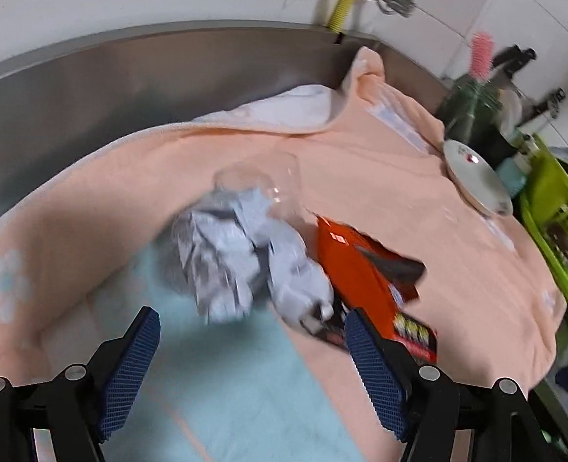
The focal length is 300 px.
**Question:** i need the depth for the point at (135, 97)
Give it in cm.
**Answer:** ~19 centimeters

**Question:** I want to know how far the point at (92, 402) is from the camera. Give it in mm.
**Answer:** ~56 millimeters

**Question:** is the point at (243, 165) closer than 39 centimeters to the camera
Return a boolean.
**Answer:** true

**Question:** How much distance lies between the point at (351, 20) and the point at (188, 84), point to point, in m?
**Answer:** ~0.35 meters

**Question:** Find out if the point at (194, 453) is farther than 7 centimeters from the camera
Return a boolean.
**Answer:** true

